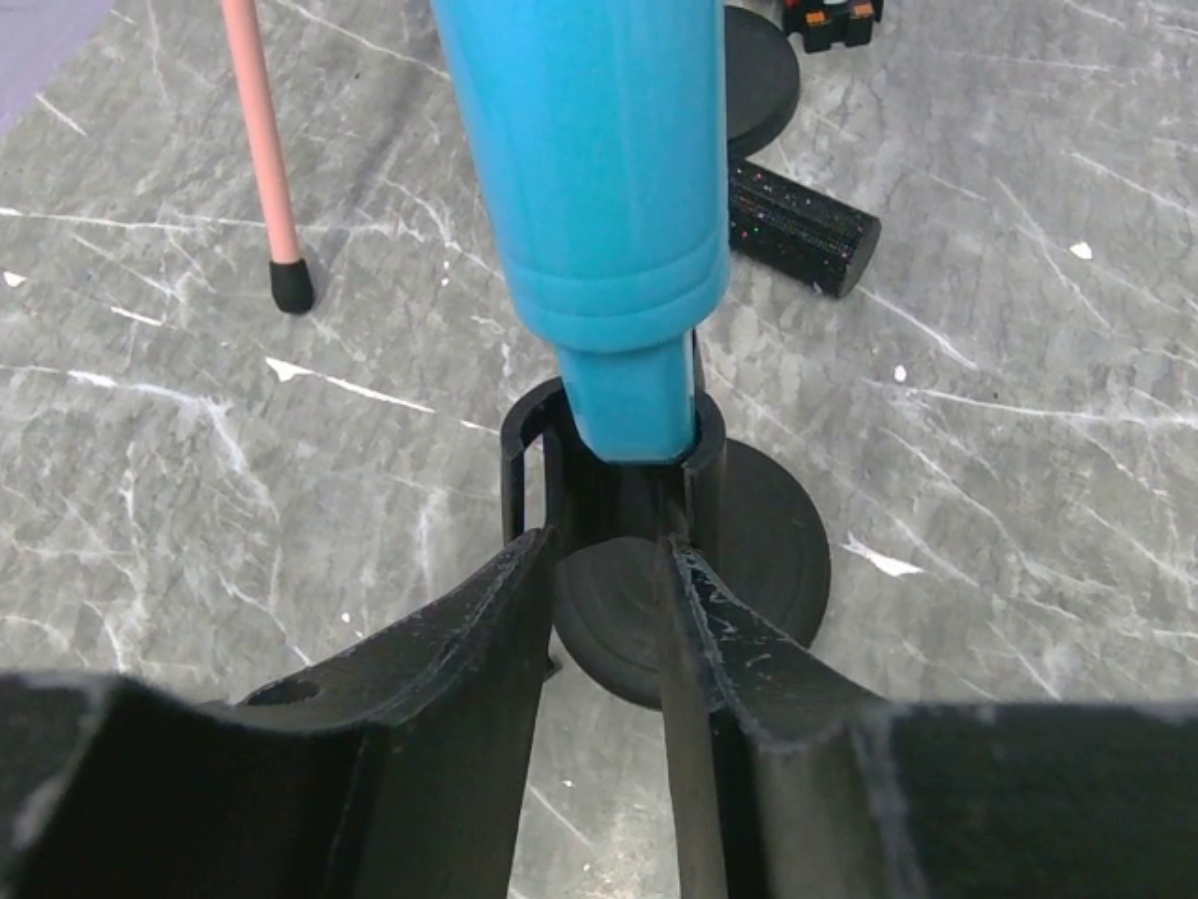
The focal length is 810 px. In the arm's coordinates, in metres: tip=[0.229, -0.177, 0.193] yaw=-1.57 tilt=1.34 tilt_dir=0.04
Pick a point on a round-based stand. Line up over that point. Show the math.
Round-based stand: pixel (774, 566)
Spot straight below the gripper: (690, 704)
Gap right in the picture ≈ 0.035 m
Gap up in the picture ≈ 0.050 m
Picture right, in the arm's axes = (cos(yaw), sin(yaw)) = (cos(-1.57), sin(-1.57)) = (0.001, -1.000)
Picture up, in the arm's axes = (-sin(yaw), cos(yaw)) = (1.000, 0.001)
Move = gap right * picture right + gap up * picture up = 0.035 * (0.001, -1.000) + 0.050 * (1.000, 0.001) = (0.050, -0.035) m
New position = tip + move = (0.229, -0.177) + (0.050, -0.035) = (0.279, -0.212) m
Distance to move = sqrt(0.050^2 + (-0.035)^2) = 0.061 m
Already lined up (within 0.02 m)? 0.061 >= 0.02, so no
